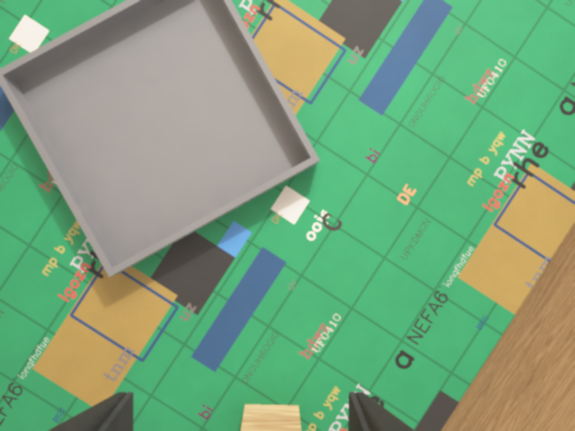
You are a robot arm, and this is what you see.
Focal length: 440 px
If I'm looking through this camera, how far away is the tray at column 155, row 122 in centimeters? Return JSON.
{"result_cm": 26}
For this image, determine the depth of the spot at pixel column 465, row 236. Give it in centimeters. Return JSON.
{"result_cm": 27}
I want to know how far the spot at pixel column 274, row 204 is from the camera. Give it in centimeters. Return JSON.
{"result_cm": 26}
What's the length of the vector from the tray at column 155, row 122 to the spot at pixel column 269, row 60 in centimeters? Return JSON.
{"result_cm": 8}
